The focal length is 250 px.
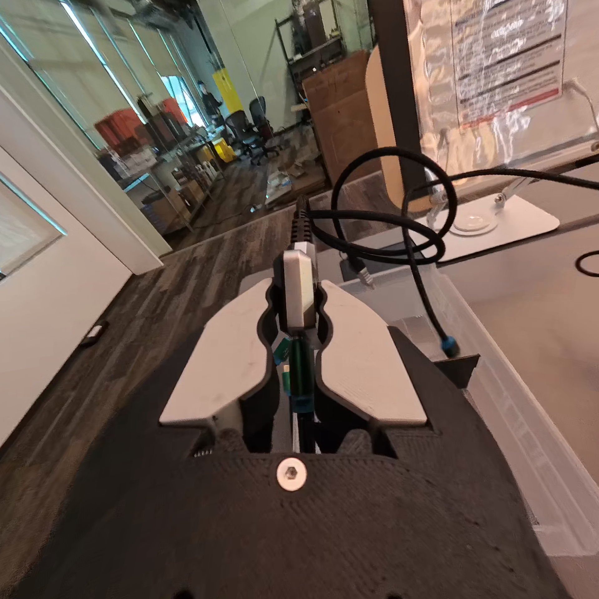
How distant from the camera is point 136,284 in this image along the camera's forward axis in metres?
2.94

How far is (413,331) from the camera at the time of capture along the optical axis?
40.2cm

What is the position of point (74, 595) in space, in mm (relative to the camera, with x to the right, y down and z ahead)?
(-33, 43, 37)

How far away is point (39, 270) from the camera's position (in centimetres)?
219.5

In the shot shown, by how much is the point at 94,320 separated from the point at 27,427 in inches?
39.20

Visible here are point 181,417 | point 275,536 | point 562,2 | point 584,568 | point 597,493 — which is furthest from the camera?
point 562,2

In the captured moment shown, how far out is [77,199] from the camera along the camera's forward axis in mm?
2496

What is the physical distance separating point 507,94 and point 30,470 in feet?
8.36

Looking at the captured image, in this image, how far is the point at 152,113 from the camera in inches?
149.07

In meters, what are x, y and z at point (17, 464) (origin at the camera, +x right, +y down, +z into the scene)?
(-1.753, 1.028, 1.563)

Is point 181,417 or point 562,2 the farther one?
point 562,2

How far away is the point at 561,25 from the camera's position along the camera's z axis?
30.9 centimetres

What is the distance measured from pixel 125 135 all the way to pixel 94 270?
69.20 inches

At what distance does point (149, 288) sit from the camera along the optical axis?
2.72 metres

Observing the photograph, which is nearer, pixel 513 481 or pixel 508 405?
pixel 513 481

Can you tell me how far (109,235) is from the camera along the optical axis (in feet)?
9.04

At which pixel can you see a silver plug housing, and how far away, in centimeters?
(296, 291), 11.3 centimeters

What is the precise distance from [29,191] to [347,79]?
3002 mm
